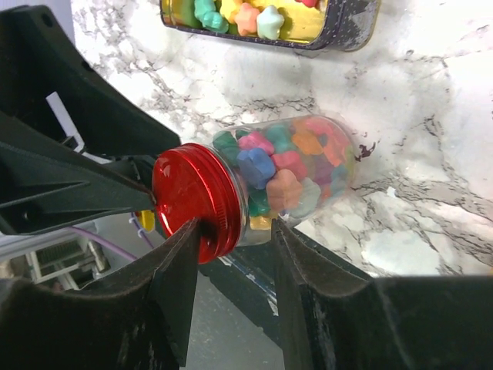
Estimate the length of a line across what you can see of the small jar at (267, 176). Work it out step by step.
Physical size ≈ 13.9 cm
Edge pixels: (157, 215), (352, 148)
Size in pixels = √((352 − 157)² + (215 − 148)²) = 206 px
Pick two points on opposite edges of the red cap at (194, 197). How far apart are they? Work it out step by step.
Physical size ≈ 5.7 cm
Edge pixels: (176, 148), (216, 256)
Size in pixels = √((216 − 176)² + (256 − 148)²) = 115 px
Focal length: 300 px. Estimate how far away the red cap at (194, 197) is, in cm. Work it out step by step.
Depth = focal length × physical size ÷ size in pixels = 300 × 5.7 ÷ 115 = 14.9 cm
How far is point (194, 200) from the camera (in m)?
0.148
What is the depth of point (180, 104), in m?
0.366
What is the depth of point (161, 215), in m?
0.178
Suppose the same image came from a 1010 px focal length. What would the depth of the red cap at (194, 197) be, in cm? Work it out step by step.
Depth = focal length × physical size ÷ size in pixels = 1010 × 5.7 ÷ 115 = 50.1 cm
